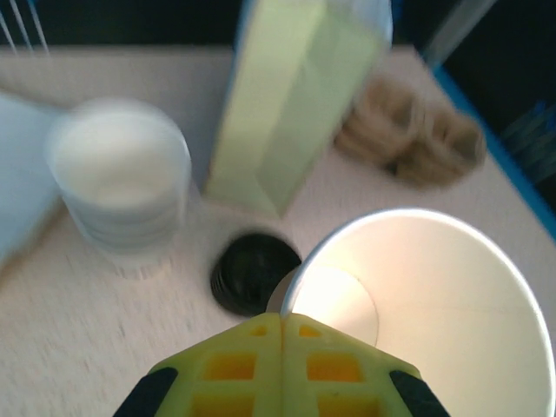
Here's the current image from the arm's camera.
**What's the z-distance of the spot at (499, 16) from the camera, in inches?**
Its depth is about 26.5 inches.

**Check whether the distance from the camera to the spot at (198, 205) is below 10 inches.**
no

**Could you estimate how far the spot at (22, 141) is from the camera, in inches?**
About 13.5 inches from the camera.

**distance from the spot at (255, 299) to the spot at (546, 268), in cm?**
Roughly 52.4 centimeters in a straight line.

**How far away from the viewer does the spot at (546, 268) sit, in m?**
That's 0.563 meters.

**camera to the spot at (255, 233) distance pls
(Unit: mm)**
Roughly 365 millimeters from the viewpoint.

